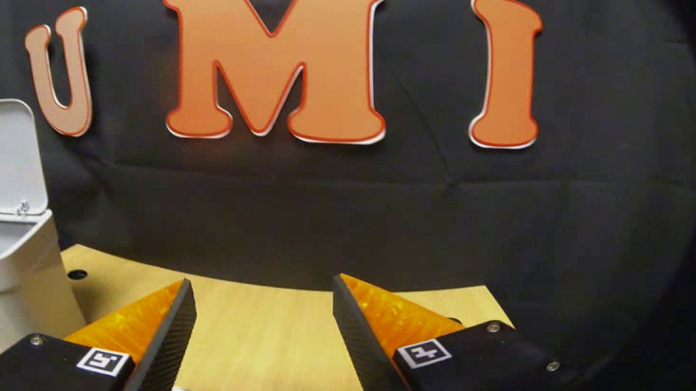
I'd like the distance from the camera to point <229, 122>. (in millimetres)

475 millimetres.

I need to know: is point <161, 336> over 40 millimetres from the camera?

Yes.

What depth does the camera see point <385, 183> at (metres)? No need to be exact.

0.55 metres.

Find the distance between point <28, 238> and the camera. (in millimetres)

211 millimetres.

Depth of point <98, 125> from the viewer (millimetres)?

456 millimetres.

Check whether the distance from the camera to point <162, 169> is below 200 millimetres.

No.

